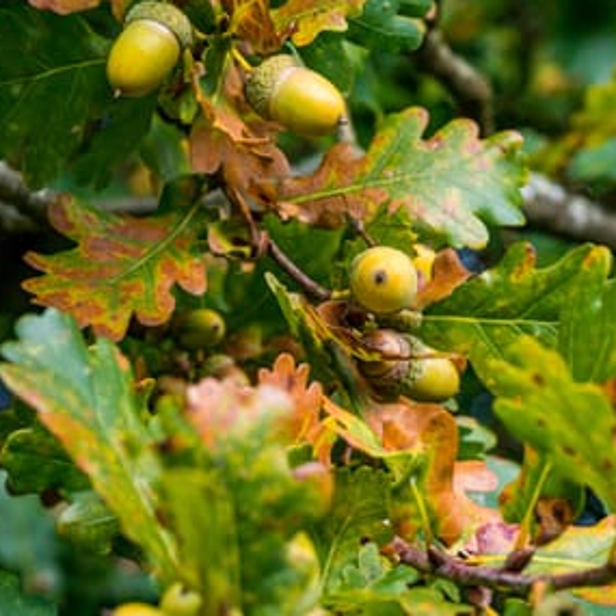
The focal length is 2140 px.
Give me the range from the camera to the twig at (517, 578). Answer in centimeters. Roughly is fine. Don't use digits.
forty-nine centimetres
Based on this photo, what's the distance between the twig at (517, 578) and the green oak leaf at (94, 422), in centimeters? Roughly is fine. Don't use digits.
ten centimetres
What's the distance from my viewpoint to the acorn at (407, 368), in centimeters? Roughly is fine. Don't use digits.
fifty-five centimetres
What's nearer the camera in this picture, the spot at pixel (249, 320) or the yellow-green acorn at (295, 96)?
the yellow-green acorn at (295, 96)
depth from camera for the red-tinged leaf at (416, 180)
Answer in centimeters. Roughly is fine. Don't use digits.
fifty-nine centimetres
